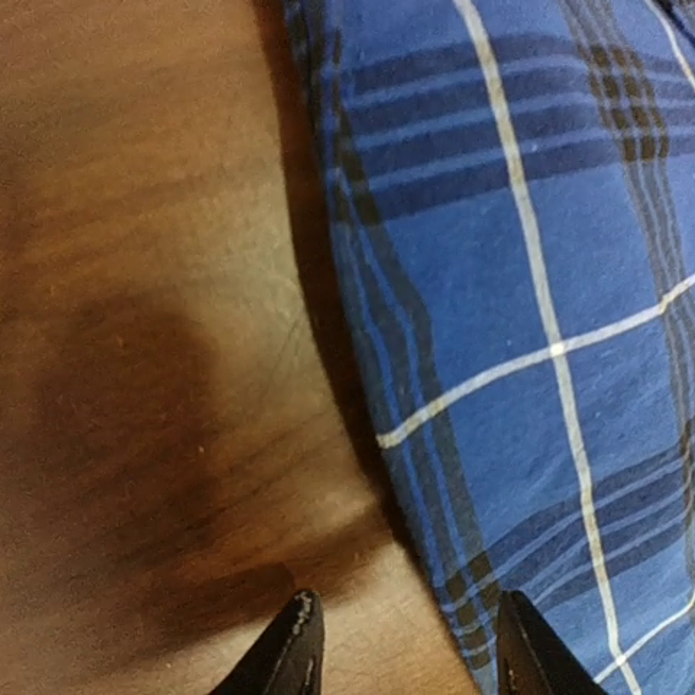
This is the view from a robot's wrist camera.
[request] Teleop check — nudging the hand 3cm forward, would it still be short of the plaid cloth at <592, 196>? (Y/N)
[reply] Y.
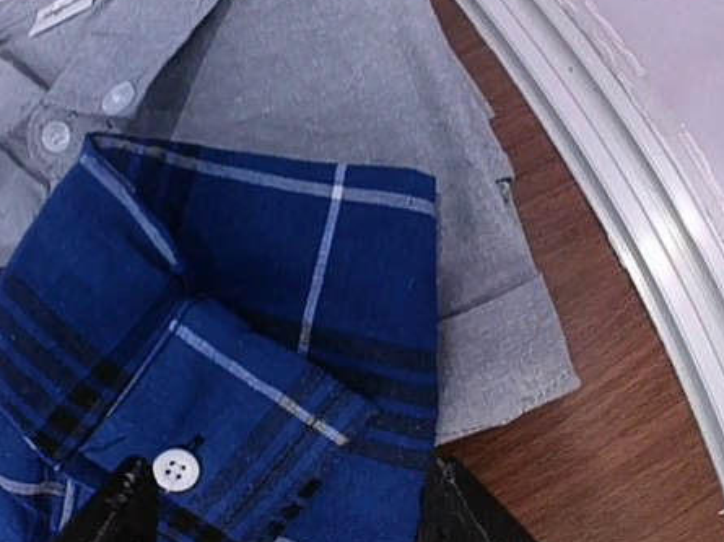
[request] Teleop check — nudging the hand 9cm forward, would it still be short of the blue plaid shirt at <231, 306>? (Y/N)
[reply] N.
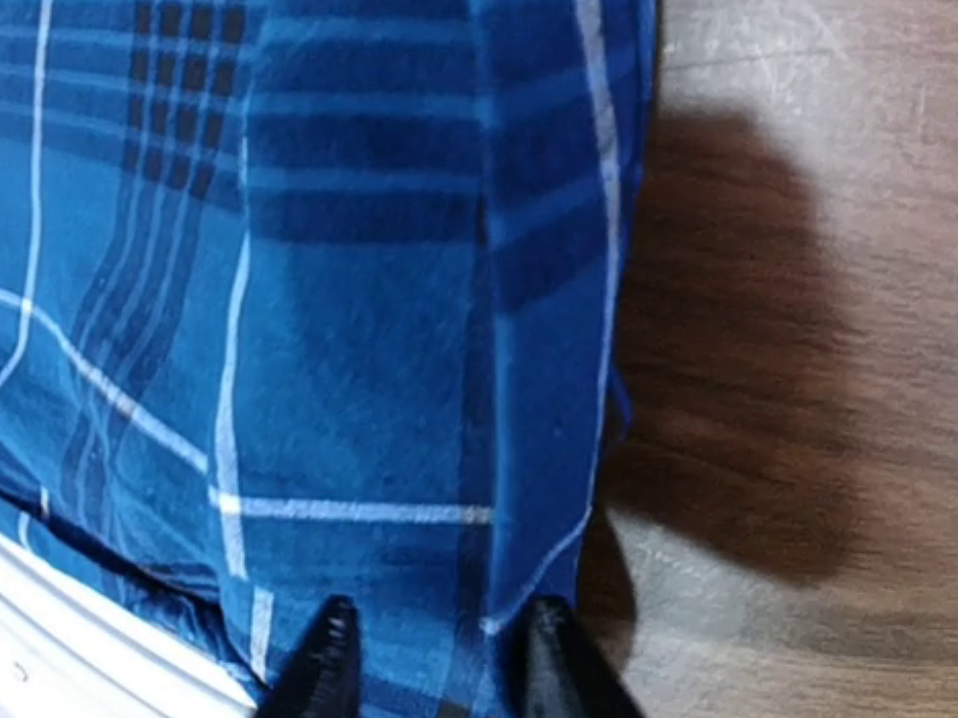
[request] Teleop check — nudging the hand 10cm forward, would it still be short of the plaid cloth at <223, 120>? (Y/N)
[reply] N.
